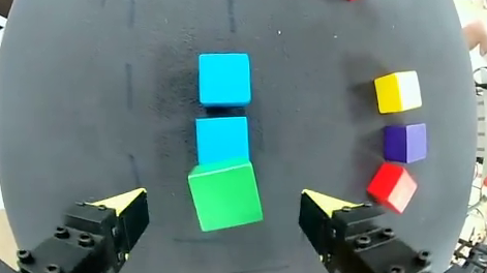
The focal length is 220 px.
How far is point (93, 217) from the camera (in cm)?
6.3
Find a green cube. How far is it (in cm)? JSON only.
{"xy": [223, 186], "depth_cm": 9.6}
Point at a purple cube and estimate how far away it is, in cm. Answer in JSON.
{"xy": [404, 142], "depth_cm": 12.7}
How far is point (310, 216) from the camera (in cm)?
9.1
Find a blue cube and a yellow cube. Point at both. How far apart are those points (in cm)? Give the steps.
Blue cube: pixel (223, 71), depth ≈ 12.8 cm
Yellow cube: pixel (397, 88), depth ≈ 12.8 cm
Offset in the image plane ≈ 13.5 cm
Depth offset = 12.8 - 12.8 = 0.0 cm
Straight-line distance = √(offset in the image plane² + depth offset²) = √(13.5² + 0.0²) = 13.5 cm
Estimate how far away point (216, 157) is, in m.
0.126
